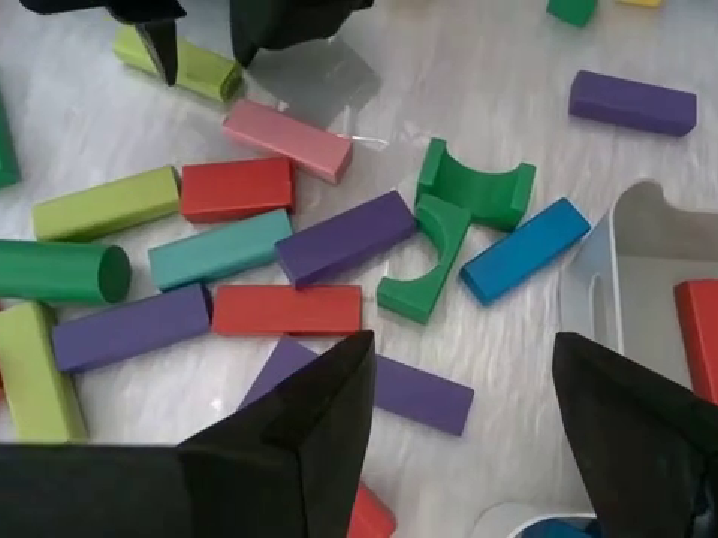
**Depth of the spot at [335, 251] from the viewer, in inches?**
10.0

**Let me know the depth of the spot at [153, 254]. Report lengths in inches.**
10.6

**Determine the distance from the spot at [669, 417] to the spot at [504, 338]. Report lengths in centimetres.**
20.2

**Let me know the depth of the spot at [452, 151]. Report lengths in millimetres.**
297

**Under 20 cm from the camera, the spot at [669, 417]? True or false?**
true

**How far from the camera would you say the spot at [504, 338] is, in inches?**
10.2

